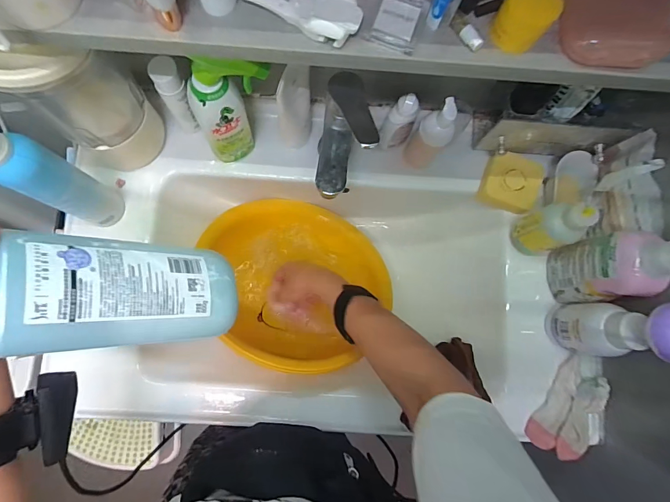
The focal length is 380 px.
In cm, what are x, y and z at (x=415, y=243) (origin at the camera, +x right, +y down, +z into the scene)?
(14.9, -1.5, 72.9)

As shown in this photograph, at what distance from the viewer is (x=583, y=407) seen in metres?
0.582

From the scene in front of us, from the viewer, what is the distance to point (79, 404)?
545 mm

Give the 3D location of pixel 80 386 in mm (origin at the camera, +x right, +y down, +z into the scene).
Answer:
(-380, 203, 549)

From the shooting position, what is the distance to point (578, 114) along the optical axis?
1.792 ft

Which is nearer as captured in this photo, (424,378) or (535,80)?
(535,80)

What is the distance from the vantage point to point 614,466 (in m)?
0.548

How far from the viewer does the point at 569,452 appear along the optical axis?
1.894 feet

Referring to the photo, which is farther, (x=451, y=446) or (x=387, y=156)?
(x=387, y=156)

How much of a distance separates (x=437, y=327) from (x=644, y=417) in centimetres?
29.6

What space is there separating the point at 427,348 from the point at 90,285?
324 mm

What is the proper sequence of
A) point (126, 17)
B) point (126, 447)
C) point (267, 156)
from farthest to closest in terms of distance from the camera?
1. point (126, 447)
2. point (267, 156)
3. point (126, 17)

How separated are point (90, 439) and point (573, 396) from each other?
1.287 meters

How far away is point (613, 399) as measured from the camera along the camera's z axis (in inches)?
23.33

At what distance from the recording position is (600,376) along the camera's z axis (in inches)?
22.98

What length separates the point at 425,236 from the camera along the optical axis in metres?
0.713

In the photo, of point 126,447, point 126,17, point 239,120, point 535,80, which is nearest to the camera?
point 126,17

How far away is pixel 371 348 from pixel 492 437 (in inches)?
6.41

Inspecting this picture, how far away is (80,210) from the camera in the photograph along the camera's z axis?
1.622 feet

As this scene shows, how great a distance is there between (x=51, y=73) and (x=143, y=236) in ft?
0.934

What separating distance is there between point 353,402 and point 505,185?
0.422 m

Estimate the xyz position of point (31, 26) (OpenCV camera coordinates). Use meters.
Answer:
(-0.240, -0.177, 0.288)

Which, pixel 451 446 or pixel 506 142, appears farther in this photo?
pixel 506 142
